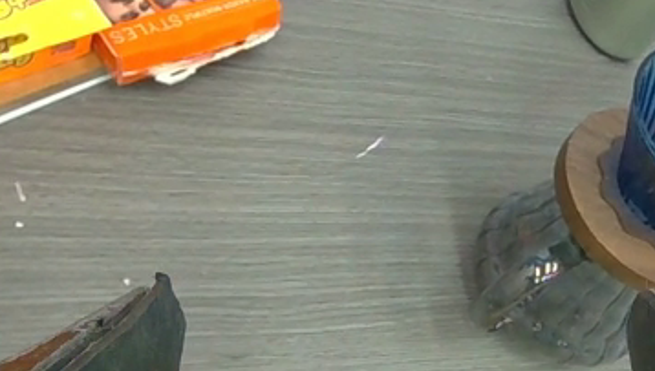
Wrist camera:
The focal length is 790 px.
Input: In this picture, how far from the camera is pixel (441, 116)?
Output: 0.496 m
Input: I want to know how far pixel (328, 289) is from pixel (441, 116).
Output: 0.148 m
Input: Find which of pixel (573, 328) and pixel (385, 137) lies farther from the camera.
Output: Pixel (385, 137)
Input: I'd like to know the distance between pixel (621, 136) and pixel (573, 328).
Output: 0.101 m
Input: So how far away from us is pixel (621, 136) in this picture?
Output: 0.370 m
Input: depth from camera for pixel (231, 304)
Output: 0.394 m
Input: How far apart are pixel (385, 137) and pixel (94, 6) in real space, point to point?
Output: 0.174 m
